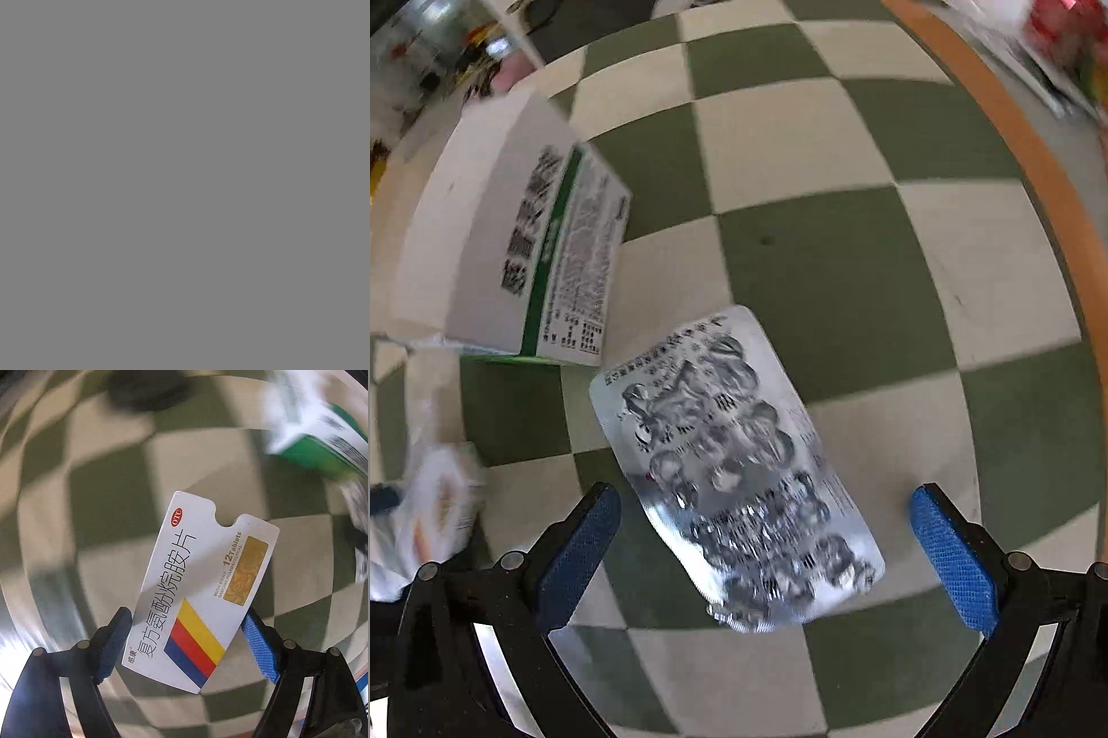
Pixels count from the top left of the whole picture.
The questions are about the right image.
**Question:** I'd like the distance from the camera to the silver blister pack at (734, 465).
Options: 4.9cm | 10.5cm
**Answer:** 10.5cm

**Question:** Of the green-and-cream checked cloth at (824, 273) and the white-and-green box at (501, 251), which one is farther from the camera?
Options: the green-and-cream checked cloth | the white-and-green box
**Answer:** the green-and-cream checked cloth

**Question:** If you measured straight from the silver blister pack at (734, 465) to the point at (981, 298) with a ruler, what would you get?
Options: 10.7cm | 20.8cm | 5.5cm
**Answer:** 10.7cm

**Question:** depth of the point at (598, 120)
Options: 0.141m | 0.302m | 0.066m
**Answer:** 0.141m

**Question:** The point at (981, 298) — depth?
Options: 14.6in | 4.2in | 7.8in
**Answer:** 4.2in

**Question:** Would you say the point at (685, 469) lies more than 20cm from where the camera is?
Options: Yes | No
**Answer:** No

